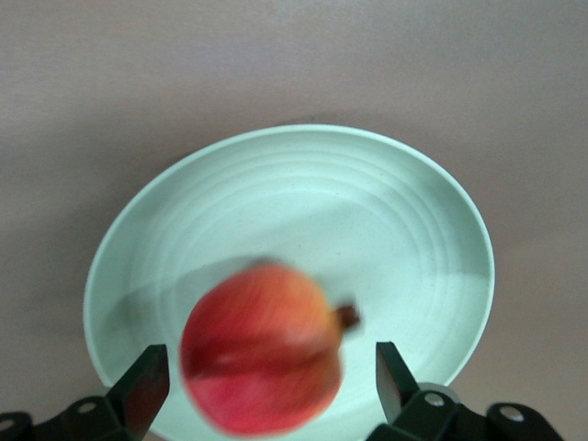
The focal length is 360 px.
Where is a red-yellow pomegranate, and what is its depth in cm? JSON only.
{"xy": [265, 347], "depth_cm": 15.3}
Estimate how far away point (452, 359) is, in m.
0.224
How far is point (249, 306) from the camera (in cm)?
16.0
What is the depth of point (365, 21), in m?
0.163
